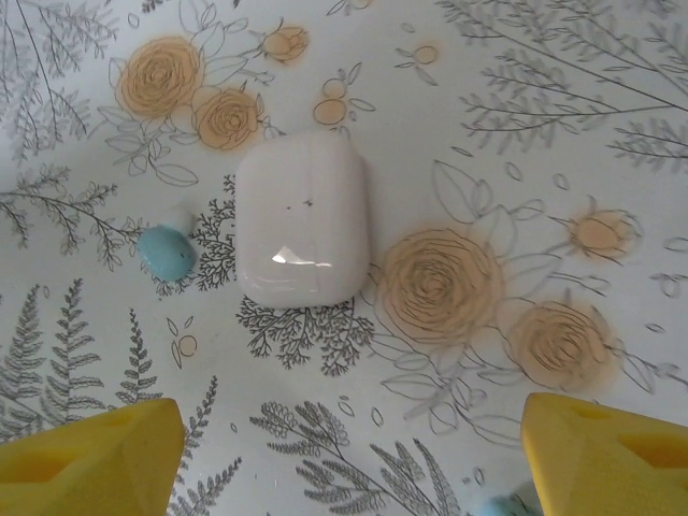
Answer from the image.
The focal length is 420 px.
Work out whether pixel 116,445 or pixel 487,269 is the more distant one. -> Pixel 487,269.
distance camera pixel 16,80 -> 19.7 cm.
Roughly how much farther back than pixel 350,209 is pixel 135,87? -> 5.0 cm.
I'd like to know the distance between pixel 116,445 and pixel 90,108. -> 16.9 cm.
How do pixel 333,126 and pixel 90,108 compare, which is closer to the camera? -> Pixel 333,126.
